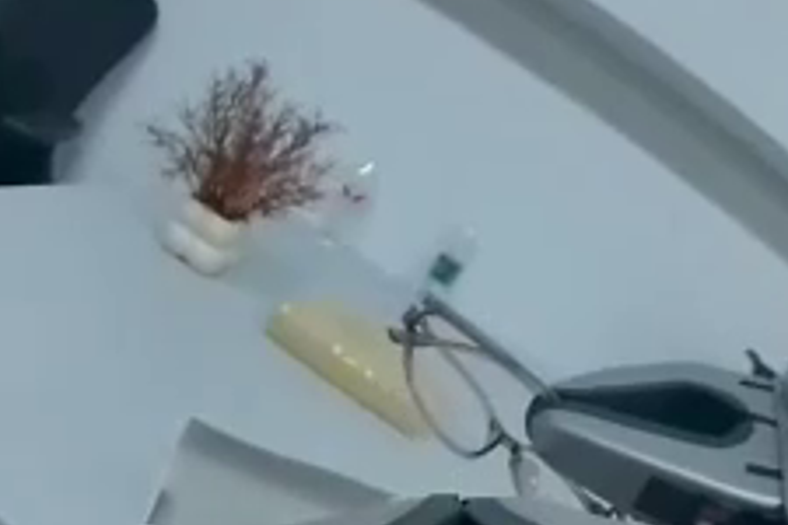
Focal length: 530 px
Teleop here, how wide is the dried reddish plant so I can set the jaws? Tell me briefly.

The real-world width of the dried reddish plant is close to 20.2 cm.

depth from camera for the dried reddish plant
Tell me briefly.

Looking through the camera, the dried reddish plant is about 60.8 cm away.

